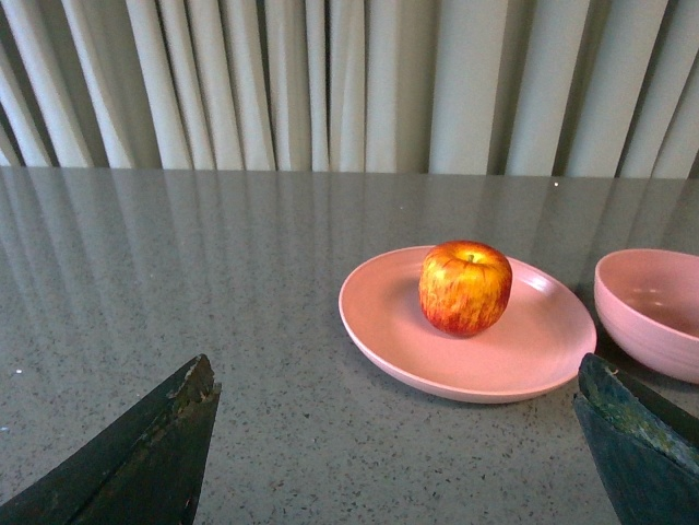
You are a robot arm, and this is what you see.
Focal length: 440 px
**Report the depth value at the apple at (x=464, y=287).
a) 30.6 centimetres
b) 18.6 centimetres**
a)

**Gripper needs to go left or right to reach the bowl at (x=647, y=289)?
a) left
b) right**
b)

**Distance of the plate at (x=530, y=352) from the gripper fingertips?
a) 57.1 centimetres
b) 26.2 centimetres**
b)

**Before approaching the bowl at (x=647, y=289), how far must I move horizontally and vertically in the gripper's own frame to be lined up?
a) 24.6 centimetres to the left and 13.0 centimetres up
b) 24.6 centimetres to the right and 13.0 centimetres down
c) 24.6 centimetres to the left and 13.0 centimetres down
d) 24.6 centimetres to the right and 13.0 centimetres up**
b)

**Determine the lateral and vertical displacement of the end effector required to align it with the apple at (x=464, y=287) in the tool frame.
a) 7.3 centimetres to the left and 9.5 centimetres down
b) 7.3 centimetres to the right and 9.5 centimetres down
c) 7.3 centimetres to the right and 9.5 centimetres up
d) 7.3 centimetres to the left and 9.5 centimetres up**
b)

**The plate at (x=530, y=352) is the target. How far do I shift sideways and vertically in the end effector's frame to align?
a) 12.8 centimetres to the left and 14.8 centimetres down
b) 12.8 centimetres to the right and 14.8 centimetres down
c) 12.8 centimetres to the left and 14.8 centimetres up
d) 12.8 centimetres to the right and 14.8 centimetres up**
b)

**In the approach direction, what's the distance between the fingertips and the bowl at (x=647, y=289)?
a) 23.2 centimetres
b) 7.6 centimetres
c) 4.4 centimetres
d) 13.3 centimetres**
a)

